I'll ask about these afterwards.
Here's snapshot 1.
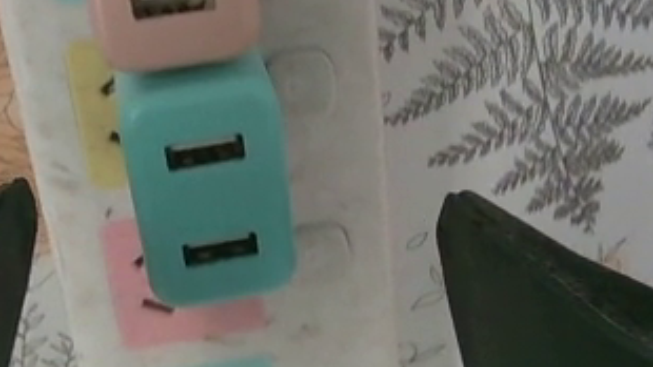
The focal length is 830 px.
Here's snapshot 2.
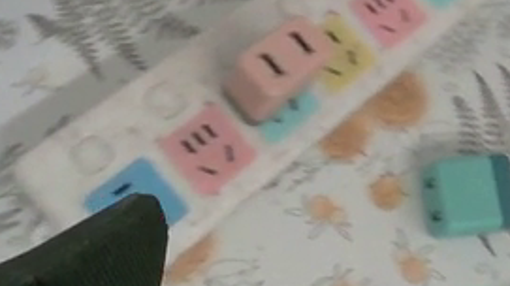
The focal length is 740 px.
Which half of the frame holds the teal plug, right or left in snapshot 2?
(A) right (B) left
A
